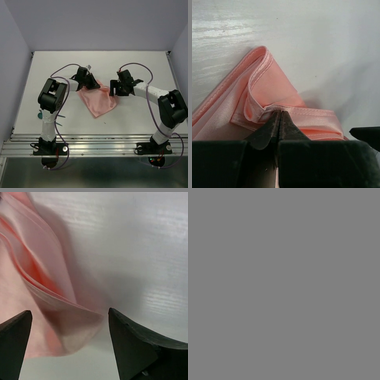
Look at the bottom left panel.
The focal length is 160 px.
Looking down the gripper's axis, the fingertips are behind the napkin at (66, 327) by 1.1 cm.
